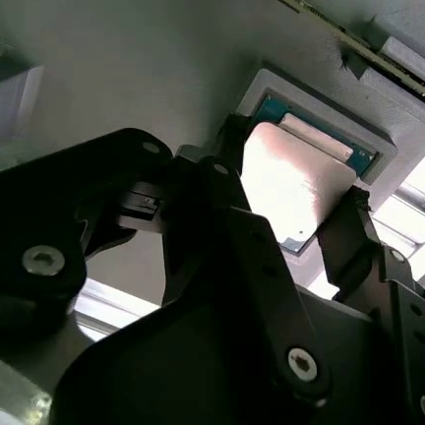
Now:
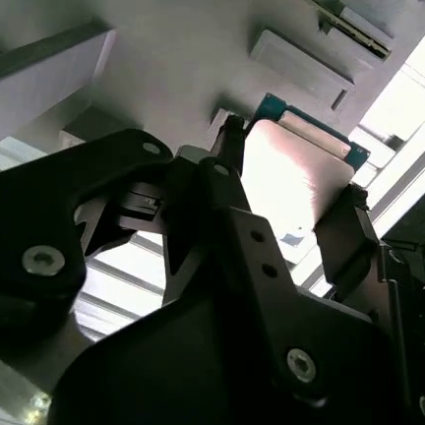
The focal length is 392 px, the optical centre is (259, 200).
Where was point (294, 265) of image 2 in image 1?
hidden
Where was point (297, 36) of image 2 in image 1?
[309, 75]
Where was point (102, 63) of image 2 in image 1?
[26, 114]
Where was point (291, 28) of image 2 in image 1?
[301, 63]
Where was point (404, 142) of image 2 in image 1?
out of view
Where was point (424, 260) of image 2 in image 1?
out of view
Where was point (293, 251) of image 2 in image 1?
hidden
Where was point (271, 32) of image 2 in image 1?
[270, 73]
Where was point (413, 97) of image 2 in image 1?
out of view
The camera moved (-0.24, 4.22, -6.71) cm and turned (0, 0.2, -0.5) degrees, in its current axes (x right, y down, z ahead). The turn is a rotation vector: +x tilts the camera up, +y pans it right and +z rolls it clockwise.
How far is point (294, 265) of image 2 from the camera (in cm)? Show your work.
Match in image 1: hidden, so can't triangulate
Depth by eye: about 30.0 cm
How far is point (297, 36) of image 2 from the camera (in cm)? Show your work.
Match in image 1: (309, 75)
Lens distortion: small
With the camera's turn undone = (309, 75) rotated by (0, -0.2, 0.5) degrees = (309, 75)
Disparity in y = 75 - 36 = 39 px
Pixels from centre = 75 - 200 = -125 px
Depth = (focal length * move down - pixels from centre * move ahead) / disparity = (392 * 4.22 - (-125) * (-6.71)) / 39 = (1654.24 - 838.75) / 39 = 815.49 / 39 = 20.9 cm
